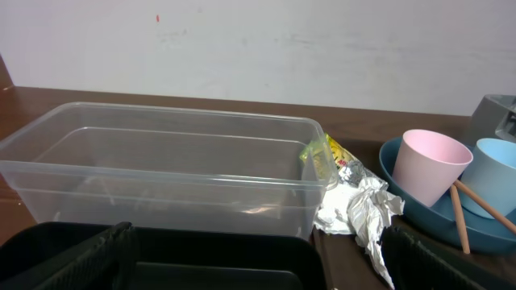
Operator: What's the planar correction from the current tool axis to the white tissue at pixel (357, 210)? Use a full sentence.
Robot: Aligning the claw with the white tissue at pixel (357, 210) in the tool frame takes 0.105 m to the right and 0.113 m down.
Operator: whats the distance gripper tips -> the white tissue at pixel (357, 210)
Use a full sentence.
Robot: The white tissue at pixel (357, 210) lies roughly 0.215 m from the fingertips.
